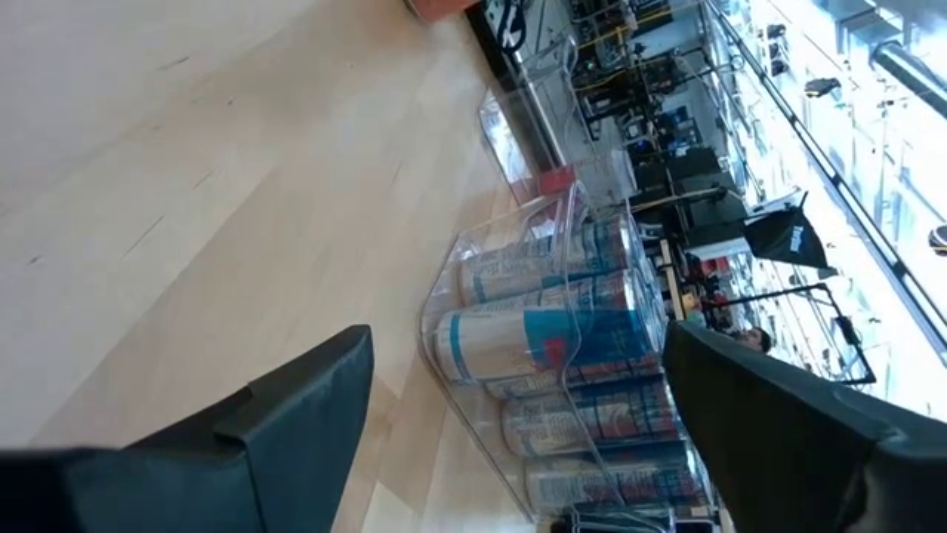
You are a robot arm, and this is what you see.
The fingertips would draw level with the can near (648, 474) after a forward move of 0.178m.
Lining my fingers up with the can near (648, 474) takes a sideways move of 0.119m right.
In the wrist view, the vertical jog that puts the tool tip in line with the can near (648, 474) is 0.212m down.
